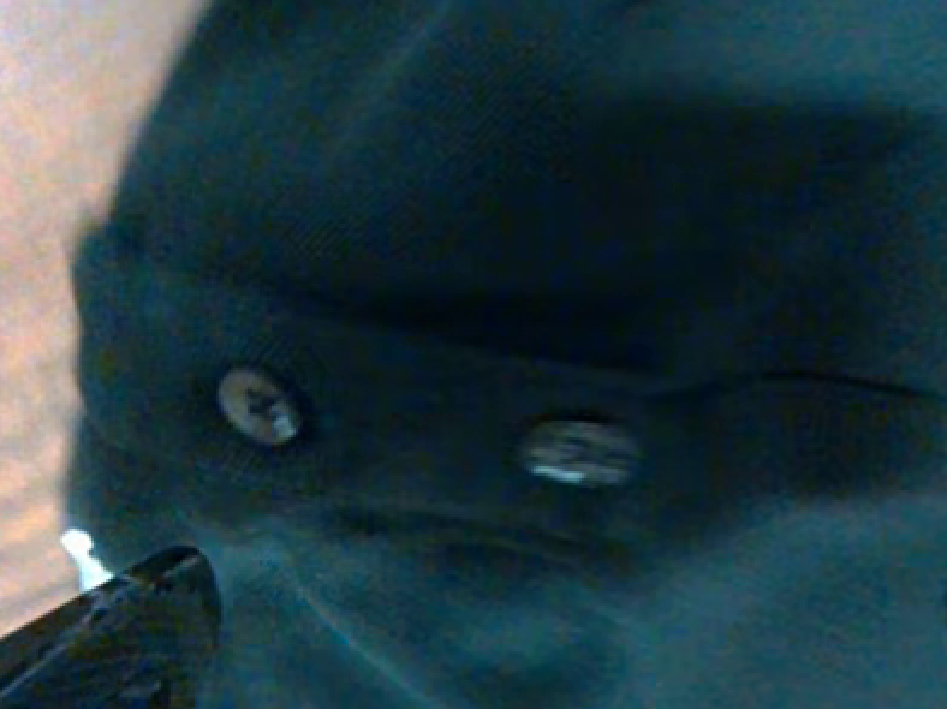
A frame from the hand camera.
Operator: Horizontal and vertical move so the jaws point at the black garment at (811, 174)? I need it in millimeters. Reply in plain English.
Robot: The horizontal and vertical correction to target the black garment is 47 mm right and 26 mm up.
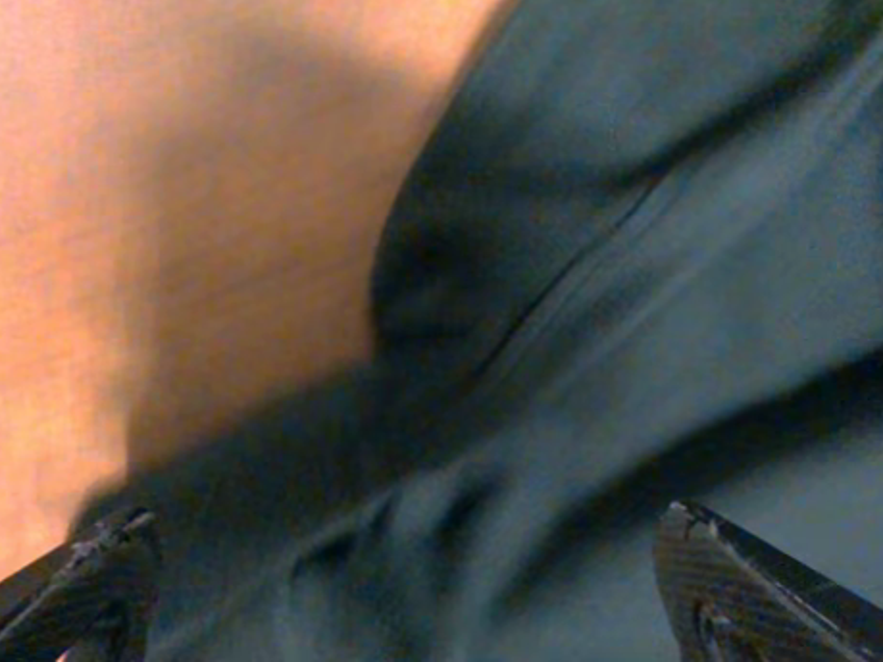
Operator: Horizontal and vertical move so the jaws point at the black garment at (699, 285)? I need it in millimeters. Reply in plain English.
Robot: The horizontal and vertical correction to target the black garment is 83 mm right and 1 mm up.
